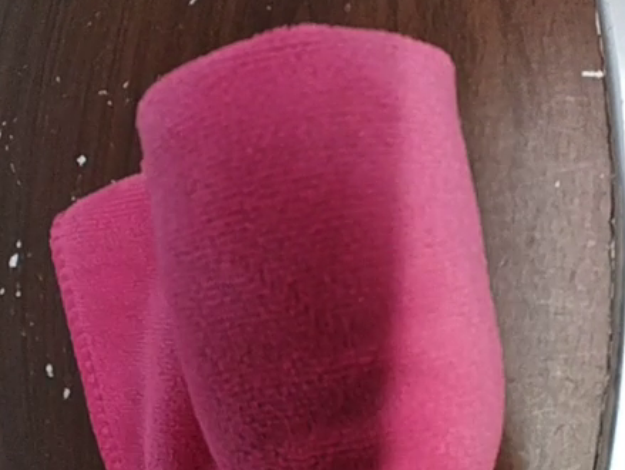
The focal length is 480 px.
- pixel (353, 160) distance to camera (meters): 0.065
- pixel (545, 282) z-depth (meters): 0.105
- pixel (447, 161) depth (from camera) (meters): 0.069
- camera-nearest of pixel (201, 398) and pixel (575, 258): pixel (201, 398)
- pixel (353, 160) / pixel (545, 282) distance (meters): 0.068
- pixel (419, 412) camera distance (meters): 0.062
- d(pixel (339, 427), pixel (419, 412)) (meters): 0.011
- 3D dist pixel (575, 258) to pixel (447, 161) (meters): 0.058
